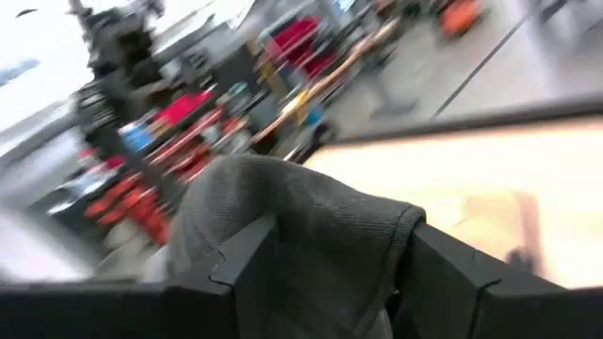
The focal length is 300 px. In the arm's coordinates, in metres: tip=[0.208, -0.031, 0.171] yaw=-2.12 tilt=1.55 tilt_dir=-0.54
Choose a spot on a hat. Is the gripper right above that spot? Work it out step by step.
Hat: at (301, 226)
Where the gripper would land: (332, 222)
Error right in the image ≈ -0.006 m
Error up in the image ≈ -0.009 m
Image right, in the arm's axes = (cos(yaw), sin(yaw)) = (cos(-2.12), sin(-2.12)) = (-0.522, -0.853)
Image up, in the arm's axes = (-sin(yaw), cos(yaw)) = (0.853, -0.522)
Move = error right × image right + error up × image up = -0.006 × (-0.522, -0.853) + (-0.009) × (0.853, -0.522) = (-0.005, 0.010) m
New position = tip + move = (0.208, -0.031) + (-0.005, 0.010) = (0.203, -0.021) m
Length of the move = √((-0.005)² + 0.010²) = 0.011 m
Lined up (within 0.02 m)? 0.011 < 0.02, so yes
